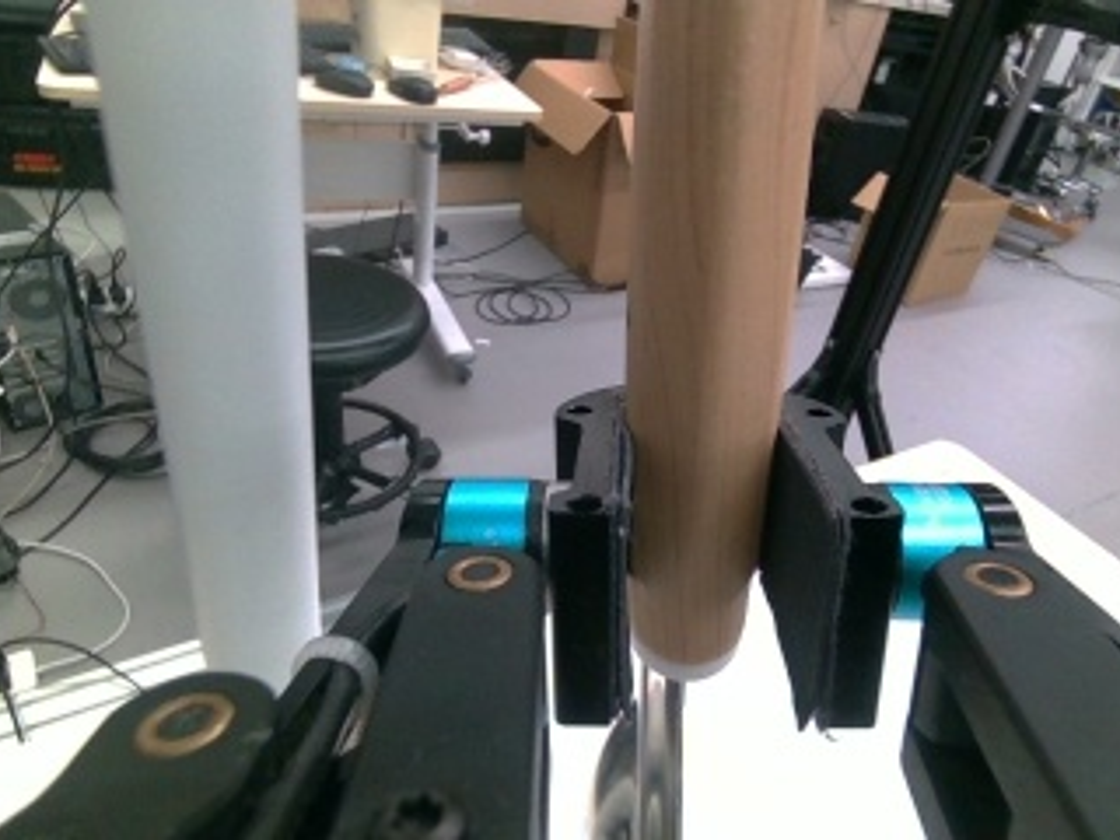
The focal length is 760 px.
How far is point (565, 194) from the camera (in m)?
2.310
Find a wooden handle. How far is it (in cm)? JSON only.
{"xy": [726, 96], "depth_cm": 7.9}
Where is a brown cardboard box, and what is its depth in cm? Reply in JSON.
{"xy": [575, 166], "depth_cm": 222.0}
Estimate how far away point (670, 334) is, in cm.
9.0
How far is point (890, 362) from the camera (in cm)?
236.3
